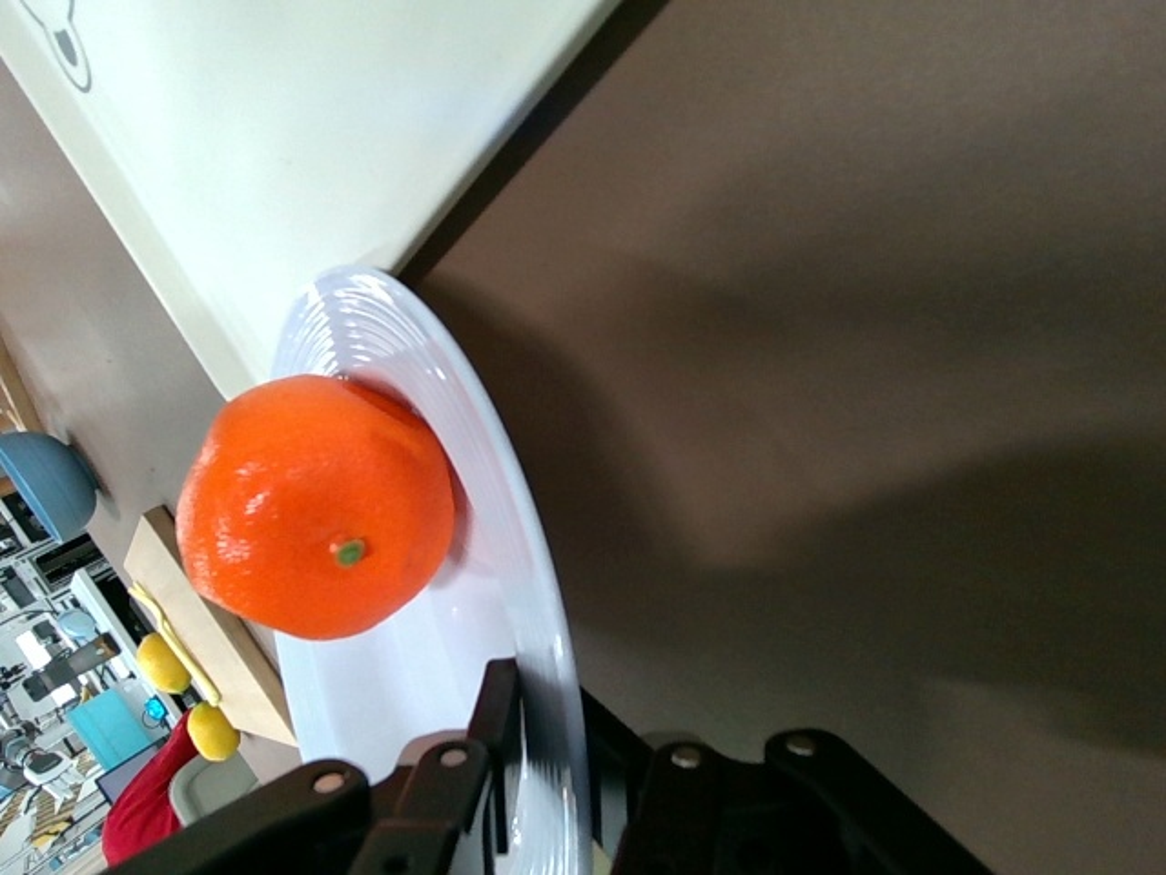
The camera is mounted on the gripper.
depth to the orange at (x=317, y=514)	0.163 m.
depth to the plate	0.260 m.
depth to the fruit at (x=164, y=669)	0.872 m.
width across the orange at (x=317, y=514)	0.065 m.
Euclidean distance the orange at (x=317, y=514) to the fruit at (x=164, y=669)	0.889 m.
